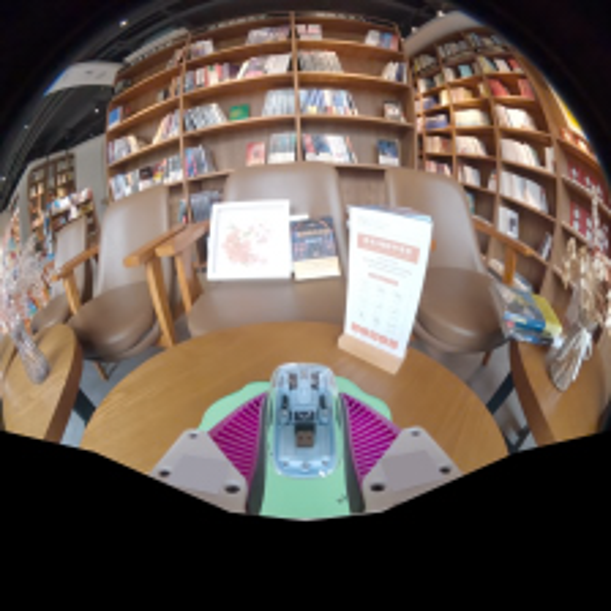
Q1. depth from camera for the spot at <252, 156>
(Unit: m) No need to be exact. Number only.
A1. 1.64

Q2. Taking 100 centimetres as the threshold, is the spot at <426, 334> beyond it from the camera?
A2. No

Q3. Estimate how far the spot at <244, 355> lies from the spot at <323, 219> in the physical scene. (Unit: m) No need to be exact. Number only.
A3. 0.62

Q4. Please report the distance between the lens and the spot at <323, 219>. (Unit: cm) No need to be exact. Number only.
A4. 82

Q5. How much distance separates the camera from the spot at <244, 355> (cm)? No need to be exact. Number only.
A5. 37

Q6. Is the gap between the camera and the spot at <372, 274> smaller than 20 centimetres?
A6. No

